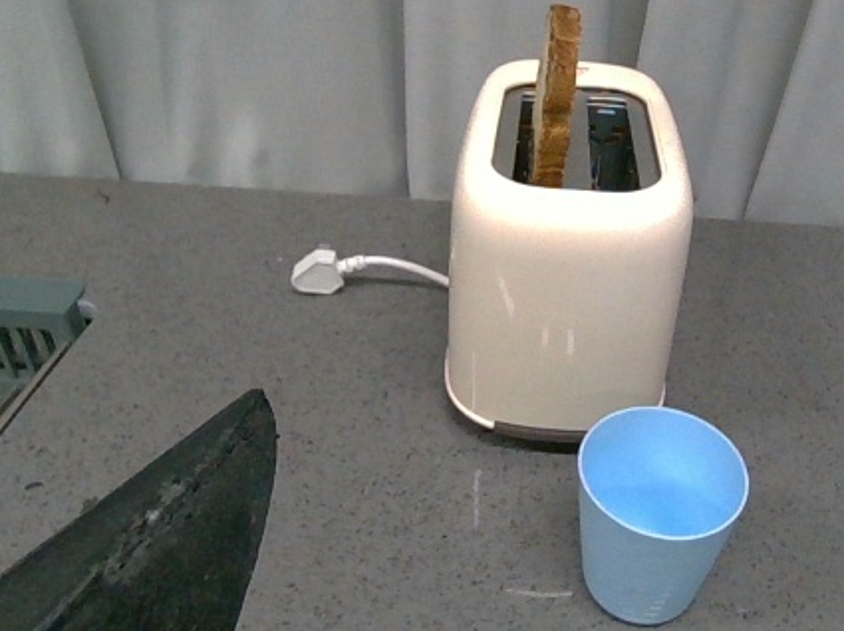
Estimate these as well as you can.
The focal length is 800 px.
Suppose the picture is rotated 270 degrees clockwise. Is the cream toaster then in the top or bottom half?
Top
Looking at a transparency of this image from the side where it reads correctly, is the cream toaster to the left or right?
Right
